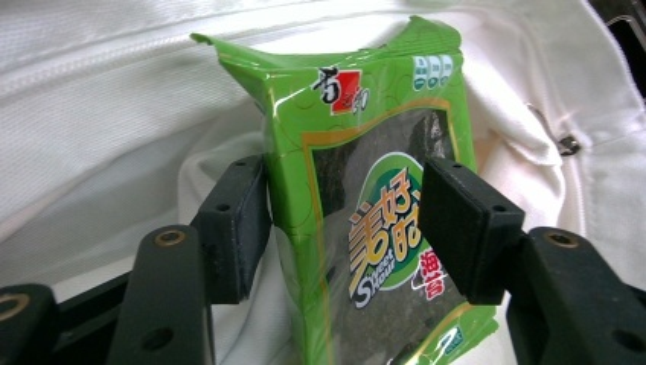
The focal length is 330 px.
- depth to the white cloth bag at pixel x=115, y=99: 3.6 inches
- true distance the white cloth bag at pixel x=115, y=99 to the green snack packet at pixel x=366, y=152: 2.9 inches
- pixel x=297, y=259–pixel x=247, y=251 distance: 0.7 inches
- pixel x=223, y=314 / pixel x=351, y=241 distance: 2.1 inches
- Euclidean distance pixel x=171, y=47 to pixel x=415, y=318: 4.7 inches
- the green snack packet at pixel x=366, y=152 z distance from camera: 4.0 inches
- pixel x=297, y=259 observed depth: 3.7 inches
- depth at pixel x=223, y=314: 4.6 inches
